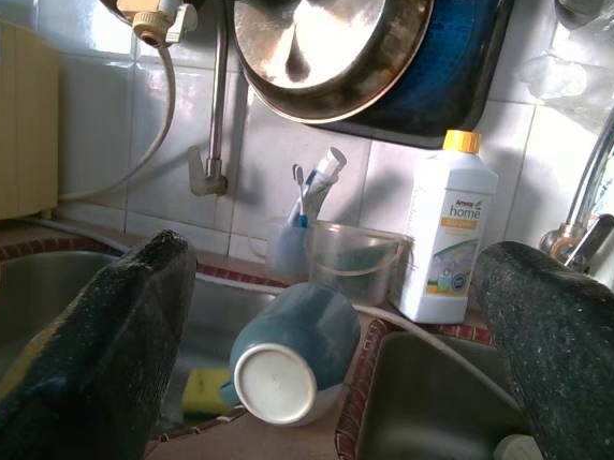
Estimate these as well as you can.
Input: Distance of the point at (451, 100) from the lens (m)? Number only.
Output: 0.510
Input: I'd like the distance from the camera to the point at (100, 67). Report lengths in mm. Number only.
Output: 671
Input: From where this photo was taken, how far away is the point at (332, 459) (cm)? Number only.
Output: 27.2
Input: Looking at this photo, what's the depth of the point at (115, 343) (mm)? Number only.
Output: 60
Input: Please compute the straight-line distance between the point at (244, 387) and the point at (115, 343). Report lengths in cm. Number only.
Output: 23.8
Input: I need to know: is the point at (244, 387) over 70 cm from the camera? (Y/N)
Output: N
